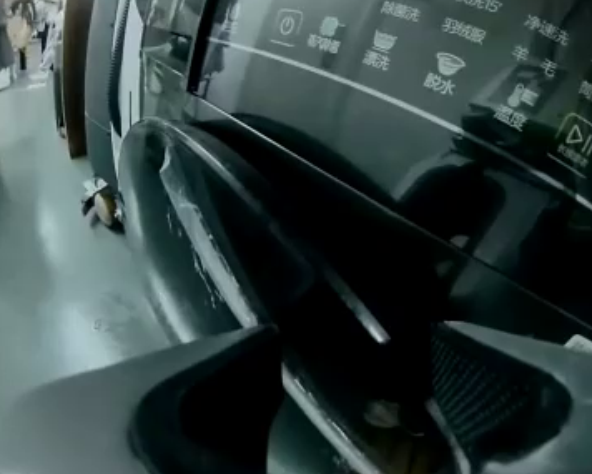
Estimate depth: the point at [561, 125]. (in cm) About 4.7cm.
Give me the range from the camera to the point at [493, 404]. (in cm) 4.6cm or so.
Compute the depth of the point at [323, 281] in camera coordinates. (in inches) 3.6in.
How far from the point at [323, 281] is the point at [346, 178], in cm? I get 4.7cm.
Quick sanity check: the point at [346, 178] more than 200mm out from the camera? Nope.
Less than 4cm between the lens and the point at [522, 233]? Nope.
